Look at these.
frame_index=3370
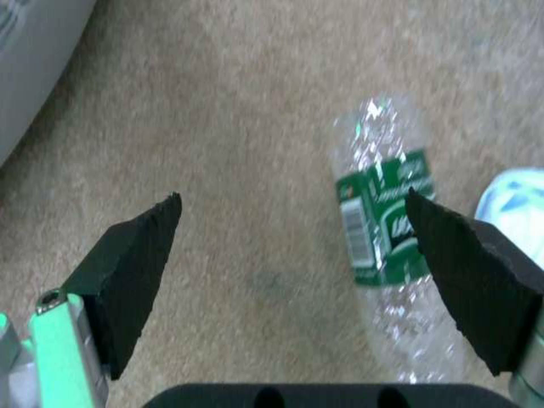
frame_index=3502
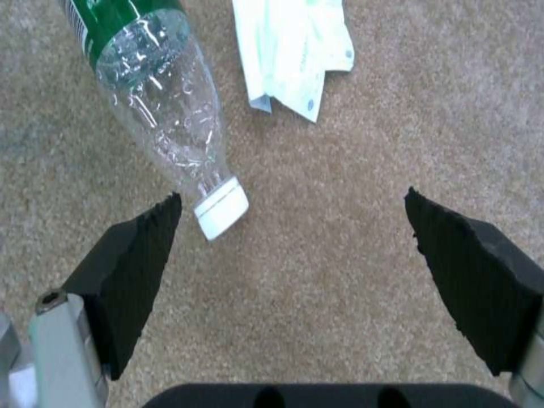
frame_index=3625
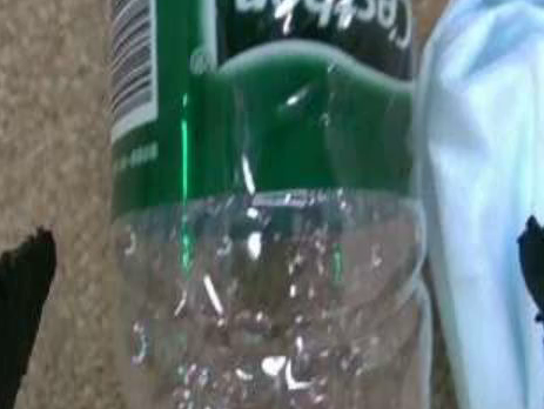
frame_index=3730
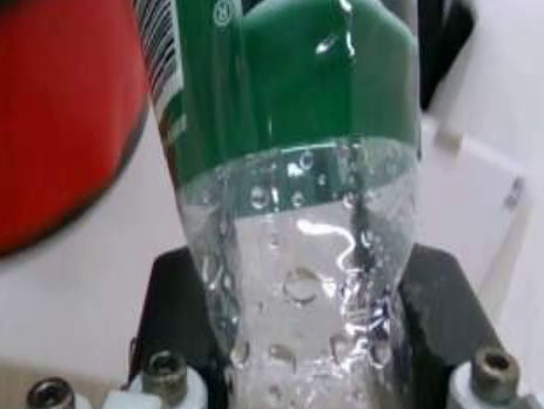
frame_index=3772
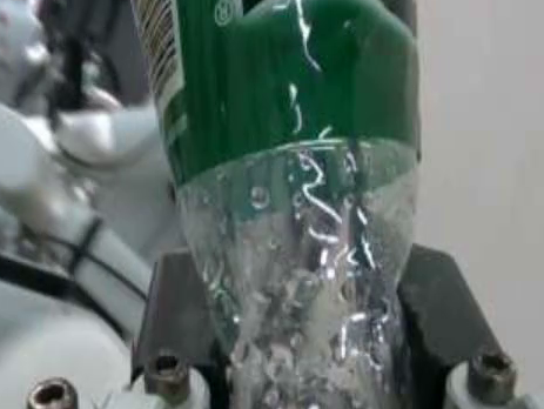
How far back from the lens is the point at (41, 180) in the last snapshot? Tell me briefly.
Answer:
74.2 cm.
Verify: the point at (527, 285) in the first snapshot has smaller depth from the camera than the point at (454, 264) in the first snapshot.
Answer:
Yes
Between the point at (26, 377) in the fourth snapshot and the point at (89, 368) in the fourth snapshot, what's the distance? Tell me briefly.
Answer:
7.7 cm
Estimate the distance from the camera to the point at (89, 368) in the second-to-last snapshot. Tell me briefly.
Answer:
Close to 71.6 cm.
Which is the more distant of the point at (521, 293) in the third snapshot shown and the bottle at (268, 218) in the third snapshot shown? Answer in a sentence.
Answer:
The point at (521, 293) in the third snapshot shown is further away.
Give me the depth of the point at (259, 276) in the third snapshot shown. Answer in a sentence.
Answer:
I'd estimate 9.3 cm.
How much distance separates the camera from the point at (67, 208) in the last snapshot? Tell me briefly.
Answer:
76.6 cm, roughly.
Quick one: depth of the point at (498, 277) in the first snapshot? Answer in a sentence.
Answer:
The depth is 7.8 cm.
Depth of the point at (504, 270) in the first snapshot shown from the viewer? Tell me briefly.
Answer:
Maybe 7.6 cm.
